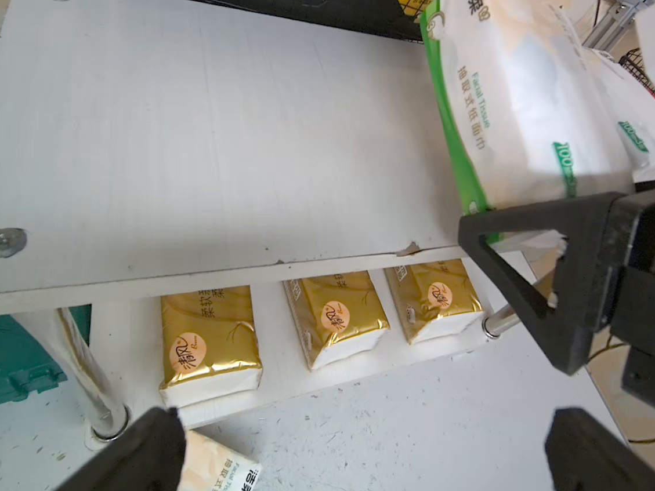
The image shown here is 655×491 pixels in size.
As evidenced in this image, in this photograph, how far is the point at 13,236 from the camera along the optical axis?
0.158m

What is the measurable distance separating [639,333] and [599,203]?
0.046 meters

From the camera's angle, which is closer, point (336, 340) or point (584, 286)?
point (584, 286)

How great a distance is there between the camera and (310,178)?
0.702 ft

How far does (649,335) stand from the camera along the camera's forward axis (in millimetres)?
130

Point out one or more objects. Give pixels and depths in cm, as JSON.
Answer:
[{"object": "held pack", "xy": [506, 102], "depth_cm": 17.6}]

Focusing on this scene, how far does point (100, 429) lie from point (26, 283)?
0.841 ft

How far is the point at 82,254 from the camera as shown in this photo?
16.2 cm

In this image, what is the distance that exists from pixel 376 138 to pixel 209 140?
0.336 feet

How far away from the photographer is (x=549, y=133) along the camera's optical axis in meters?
0.173

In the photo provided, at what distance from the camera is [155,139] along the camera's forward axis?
198mm

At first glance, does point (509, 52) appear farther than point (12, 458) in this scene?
No

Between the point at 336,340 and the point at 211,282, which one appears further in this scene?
the point at 336,340

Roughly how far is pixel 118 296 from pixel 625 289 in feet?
0.635

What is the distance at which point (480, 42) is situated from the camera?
0.184 meters

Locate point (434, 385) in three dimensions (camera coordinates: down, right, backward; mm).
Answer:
(182, 153, -554)

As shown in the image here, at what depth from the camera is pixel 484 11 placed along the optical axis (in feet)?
0.597

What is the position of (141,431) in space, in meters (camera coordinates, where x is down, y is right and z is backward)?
(0.036, -0.039, -0.091)
